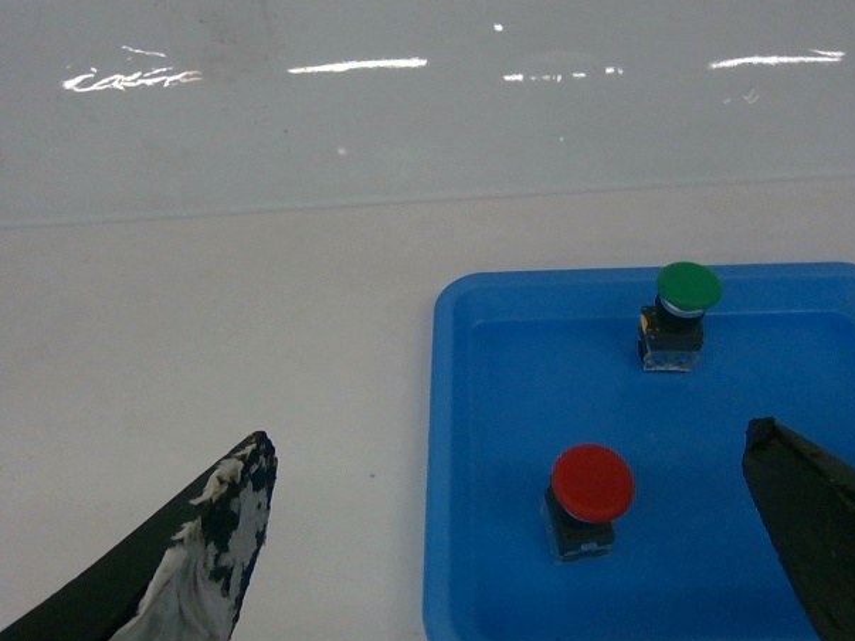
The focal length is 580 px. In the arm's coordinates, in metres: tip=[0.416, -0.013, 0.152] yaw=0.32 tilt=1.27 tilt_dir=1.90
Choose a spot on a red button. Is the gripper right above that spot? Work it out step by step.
Red button: pixel (590, 485)
Going straight down, the gripper lands: below the picture
Offset right in the picture: about 0.041 m
Offset up in the picture: about 0.071 m
Picture right, in the arm's axes = (cos(yaw), sin(yaw)) = (cos(0.32), sin(0.32)) = (0.949, 0.315)
Picture up, in the arm's axes = (-sin(yaw), cos(yaw)) = (-0.315, 0.949)
Move = offset right * picture right + offset up * picture up = 0.041 * (0.949, 0.315) + 0.071 * (-0.315, 0.949) = (0.017, 0.080) m
Goal = tip + move = (0.416, -0.013) + (0.017, 0.080) = (0.433, 0.067) m
Length of the move = sqrt(0.017^2 + 0.080^2) = 0.082 m
Lined up (within 0.02 m)? 0.082 >= 0.02, so no
